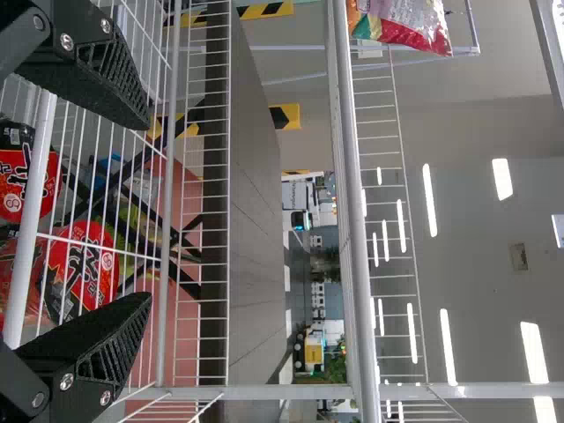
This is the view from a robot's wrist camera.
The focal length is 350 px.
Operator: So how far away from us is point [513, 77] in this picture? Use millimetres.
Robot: 1558 mm
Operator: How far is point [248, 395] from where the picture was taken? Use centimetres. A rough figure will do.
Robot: 48 cm
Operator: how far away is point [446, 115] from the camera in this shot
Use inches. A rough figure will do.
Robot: 66 in
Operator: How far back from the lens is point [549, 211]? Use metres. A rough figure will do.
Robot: 2.22 m
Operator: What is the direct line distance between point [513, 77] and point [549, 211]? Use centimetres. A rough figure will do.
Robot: 113 cm
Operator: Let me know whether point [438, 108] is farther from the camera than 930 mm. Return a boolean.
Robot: true
